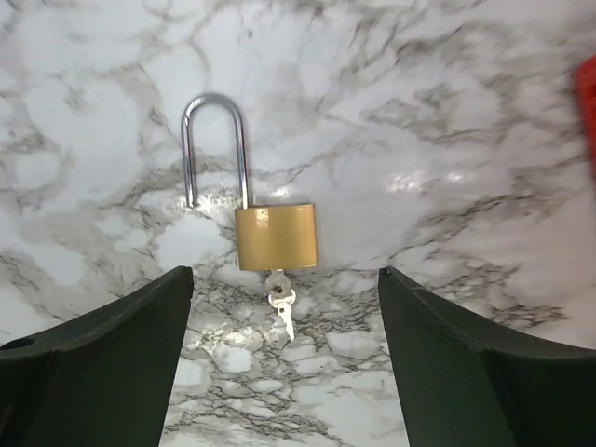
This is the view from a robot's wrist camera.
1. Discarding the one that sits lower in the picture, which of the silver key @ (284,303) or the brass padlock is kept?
the brass padlock
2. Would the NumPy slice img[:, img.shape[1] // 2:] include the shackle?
no
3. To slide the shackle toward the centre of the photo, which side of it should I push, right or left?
left
